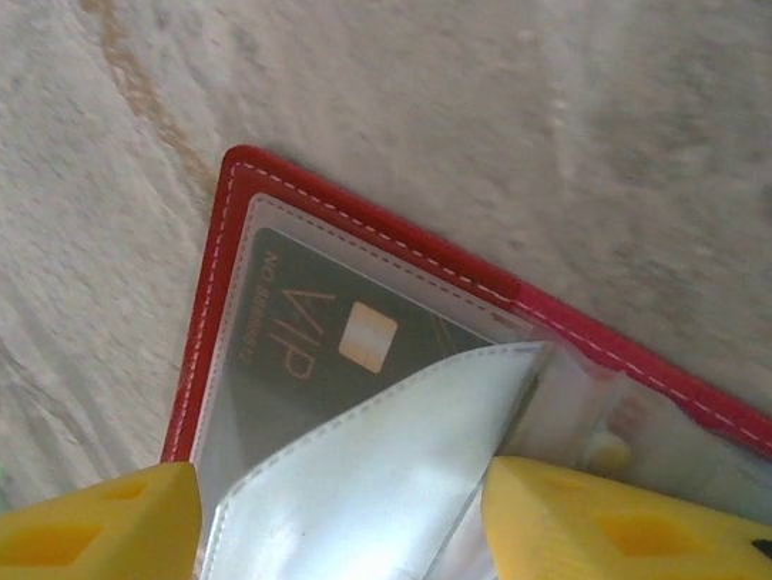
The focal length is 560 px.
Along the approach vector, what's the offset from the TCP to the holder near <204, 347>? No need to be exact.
4 centimetres
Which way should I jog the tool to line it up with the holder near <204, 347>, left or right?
left
